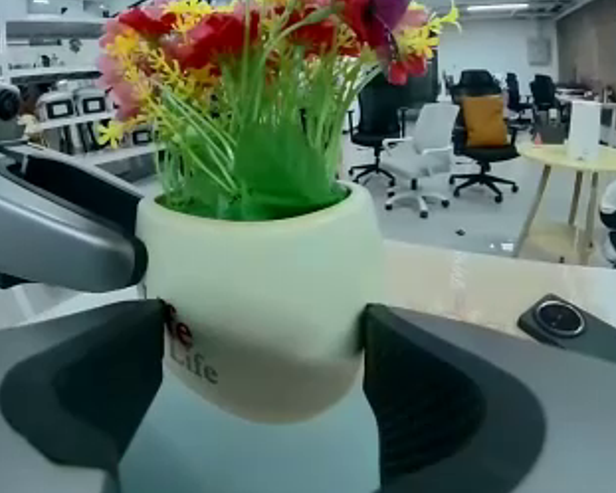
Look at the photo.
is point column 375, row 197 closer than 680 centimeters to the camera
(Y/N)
Y
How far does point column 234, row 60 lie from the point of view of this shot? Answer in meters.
Maybe 0.078 meters.
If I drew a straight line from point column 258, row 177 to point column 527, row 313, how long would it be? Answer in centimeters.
Just about 37.3 centimeters.
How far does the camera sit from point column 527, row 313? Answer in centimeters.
32.6 centimeters or so.
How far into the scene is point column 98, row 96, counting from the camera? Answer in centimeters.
208.0 centimeters, roughly.
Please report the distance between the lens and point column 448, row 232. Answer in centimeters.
The depth is 214.7 centimeters.
